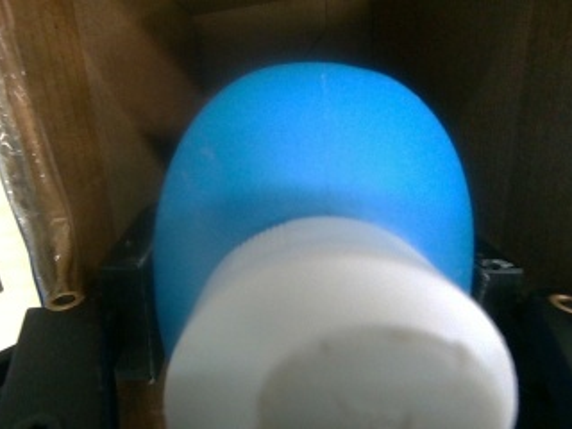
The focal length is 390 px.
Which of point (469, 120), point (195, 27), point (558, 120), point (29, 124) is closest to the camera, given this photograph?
point (29, 124)

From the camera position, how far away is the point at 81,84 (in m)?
0.07

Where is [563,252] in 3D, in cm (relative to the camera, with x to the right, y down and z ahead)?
(4.7, 0.7, 7.0)

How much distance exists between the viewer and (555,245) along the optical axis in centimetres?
7.2

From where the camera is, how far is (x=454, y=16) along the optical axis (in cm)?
10.5

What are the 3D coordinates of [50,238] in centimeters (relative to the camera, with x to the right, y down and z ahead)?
(-4.1, 0.4, 6.4)

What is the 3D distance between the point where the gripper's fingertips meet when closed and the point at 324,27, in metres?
0.14

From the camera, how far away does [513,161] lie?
3.49 inches

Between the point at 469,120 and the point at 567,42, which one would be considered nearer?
the point at 567,42

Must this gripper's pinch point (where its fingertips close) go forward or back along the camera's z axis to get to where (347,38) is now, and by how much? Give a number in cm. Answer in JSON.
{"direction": "forward", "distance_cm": 8.9}

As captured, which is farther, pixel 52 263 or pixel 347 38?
pixel 347 38

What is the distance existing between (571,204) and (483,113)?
42 millimetres

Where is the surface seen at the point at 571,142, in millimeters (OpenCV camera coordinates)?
(52, -13, 76)

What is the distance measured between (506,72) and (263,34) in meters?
0.14

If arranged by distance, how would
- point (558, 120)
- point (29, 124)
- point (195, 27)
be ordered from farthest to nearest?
point (195, 27) > point (558, 120) > point (29, 124)

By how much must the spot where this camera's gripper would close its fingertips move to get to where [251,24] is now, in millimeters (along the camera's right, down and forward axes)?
(-18, -106, 85)

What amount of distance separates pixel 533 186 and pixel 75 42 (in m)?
0.09

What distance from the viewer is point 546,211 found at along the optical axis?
0.07 meters

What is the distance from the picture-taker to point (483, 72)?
0.10m

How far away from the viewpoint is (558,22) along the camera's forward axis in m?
0.08

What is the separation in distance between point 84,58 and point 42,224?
36 millimetres

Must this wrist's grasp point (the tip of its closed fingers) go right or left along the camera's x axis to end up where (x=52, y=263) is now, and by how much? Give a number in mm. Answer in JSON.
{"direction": "left", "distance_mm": 37}

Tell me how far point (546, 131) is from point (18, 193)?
98 millimetres

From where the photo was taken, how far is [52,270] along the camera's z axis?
61 mm

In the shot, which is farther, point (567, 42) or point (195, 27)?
point (195, 27)

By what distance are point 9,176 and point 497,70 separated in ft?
0.34

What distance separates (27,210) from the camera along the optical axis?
60 mm
